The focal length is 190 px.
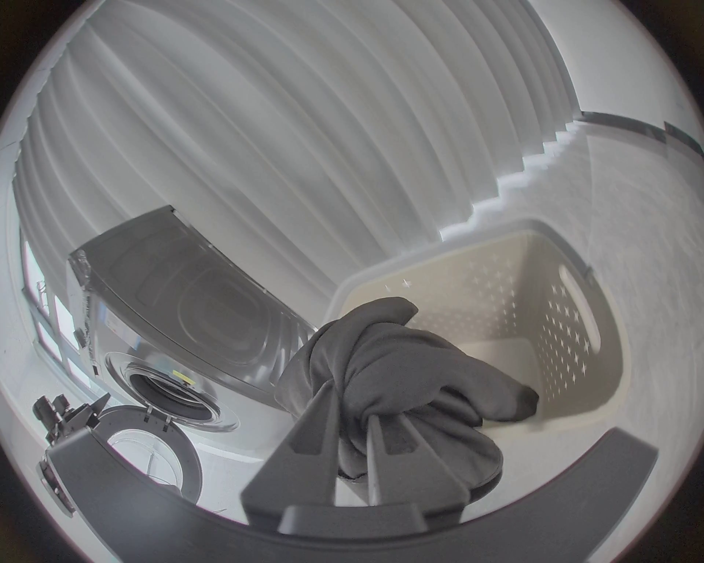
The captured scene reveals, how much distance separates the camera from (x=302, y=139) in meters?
0.466

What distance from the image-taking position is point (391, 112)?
48.2 centimetres

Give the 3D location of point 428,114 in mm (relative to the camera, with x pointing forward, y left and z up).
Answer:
(492, -257, 570)

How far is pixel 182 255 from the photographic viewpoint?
423 mm

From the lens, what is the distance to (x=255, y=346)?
1.563ft

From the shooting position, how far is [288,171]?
1.867ft

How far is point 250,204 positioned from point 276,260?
0.769ft

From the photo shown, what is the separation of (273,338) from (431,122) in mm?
892

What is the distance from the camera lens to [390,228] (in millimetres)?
713

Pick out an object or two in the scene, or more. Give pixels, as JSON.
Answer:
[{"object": "dark clothing", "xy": [397, 367]}, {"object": "basket", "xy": [578, 294]}]

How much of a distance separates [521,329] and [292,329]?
27.50 inches

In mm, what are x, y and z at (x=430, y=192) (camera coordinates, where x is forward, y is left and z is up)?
(655, -294, 341)

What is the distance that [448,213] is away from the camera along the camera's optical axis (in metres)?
0.710

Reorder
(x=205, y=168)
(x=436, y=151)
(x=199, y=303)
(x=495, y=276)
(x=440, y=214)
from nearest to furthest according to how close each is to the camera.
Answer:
(x=495, y=276), (x=199, y=303), (x=205, y=168), (x=436, y=151), (x=440, y=214)

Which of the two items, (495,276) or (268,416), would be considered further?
(268,416)

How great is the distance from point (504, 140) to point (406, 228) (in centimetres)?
62.1

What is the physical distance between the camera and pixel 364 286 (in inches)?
15.11

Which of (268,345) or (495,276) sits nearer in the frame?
(495,276)
